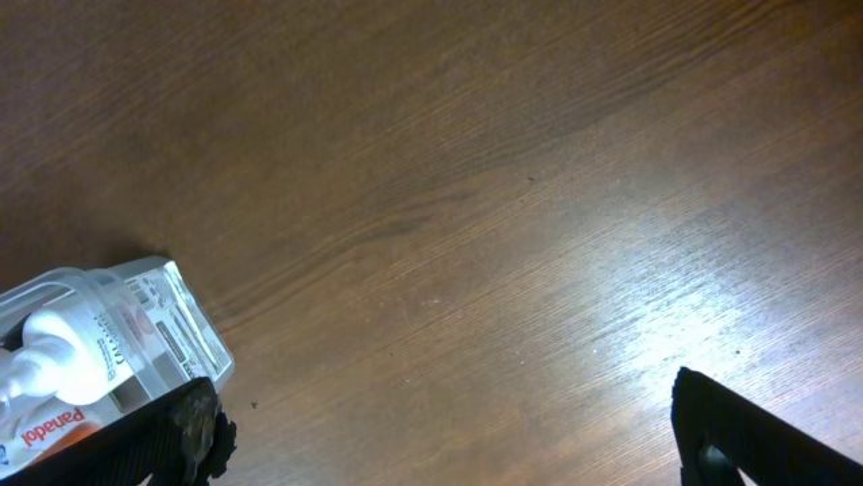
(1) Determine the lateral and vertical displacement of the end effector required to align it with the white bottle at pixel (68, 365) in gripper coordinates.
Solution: Left by 20cm / down by 9cm
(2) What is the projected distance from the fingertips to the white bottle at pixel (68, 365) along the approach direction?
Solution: 12cm
